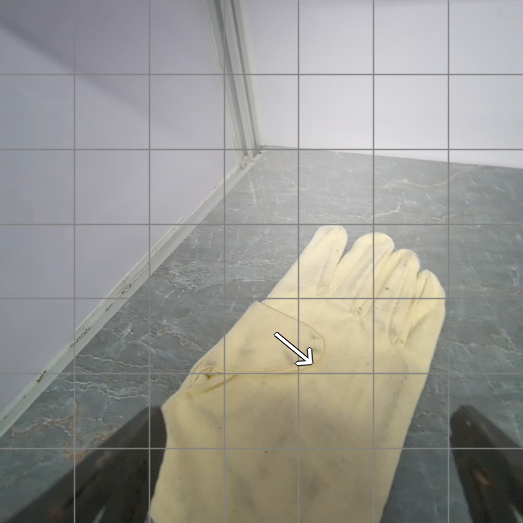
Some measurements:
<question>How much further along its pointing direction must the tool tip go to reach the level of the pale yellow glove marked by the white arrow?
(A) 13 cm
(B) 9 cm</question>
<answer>(B) 9 cm</answer>
